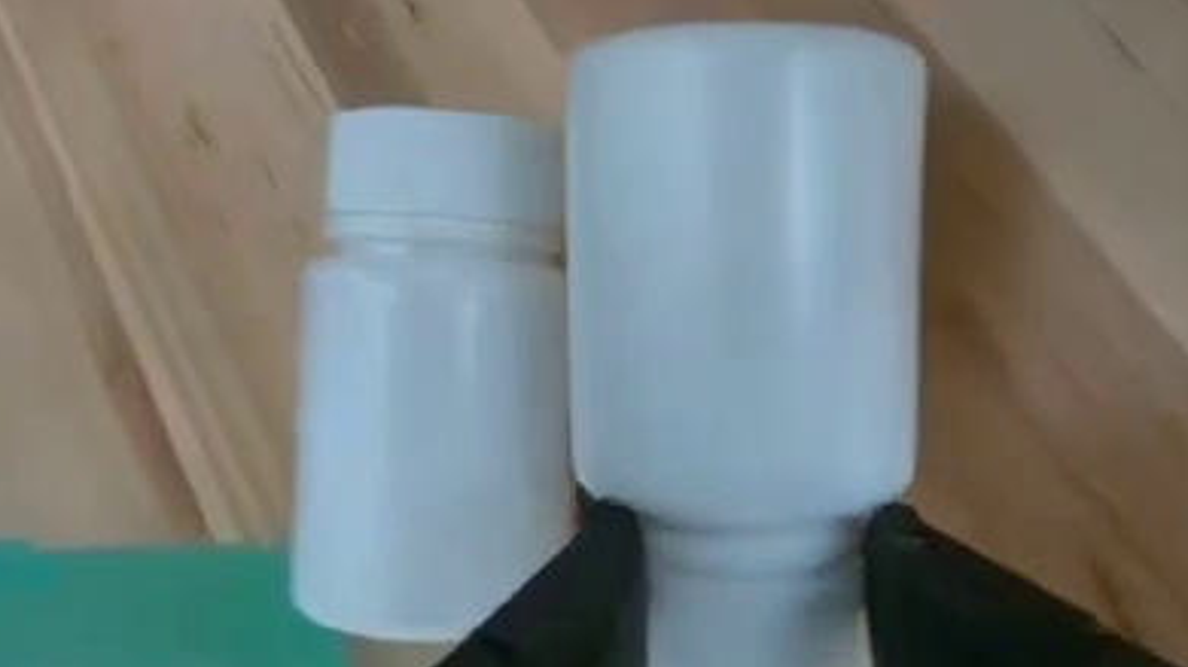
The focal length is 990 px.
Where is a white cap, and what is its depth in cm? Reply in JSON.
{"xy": [424, 162], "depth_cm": 11.9}
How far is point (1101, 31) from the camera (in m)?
0.109
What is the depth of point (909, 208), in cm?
10.1
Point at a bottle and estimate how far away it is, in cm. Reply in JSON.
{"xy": [741, 129], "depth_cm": 9.3}
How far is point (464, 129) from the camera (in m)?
0.119
